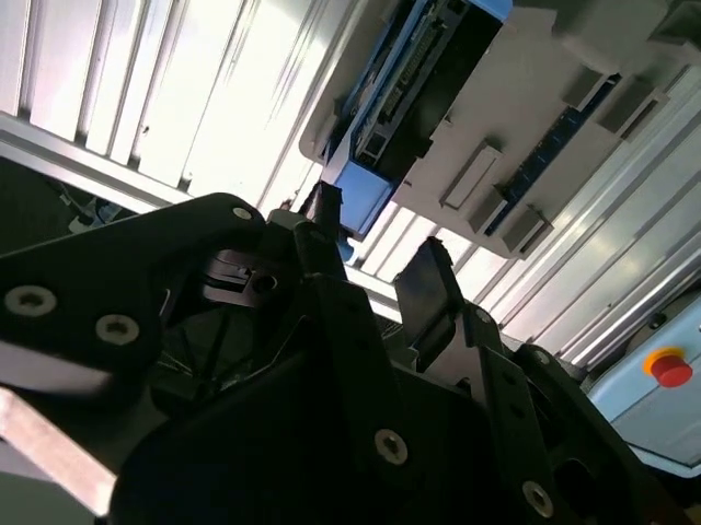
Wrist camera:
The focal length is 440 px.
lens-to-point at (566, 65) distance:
29 centimetres.
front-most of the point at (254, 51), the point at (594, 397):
The point at (254, 51).
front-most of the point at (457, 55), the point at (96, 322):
The point at (96, 322).
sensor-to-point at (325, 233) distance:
12 centimetres.
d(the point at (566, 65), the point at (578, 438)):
28 centimetres.
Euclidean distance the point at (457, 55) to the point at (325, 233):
9 centimetres.
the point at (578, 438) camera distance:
10 centimetres.
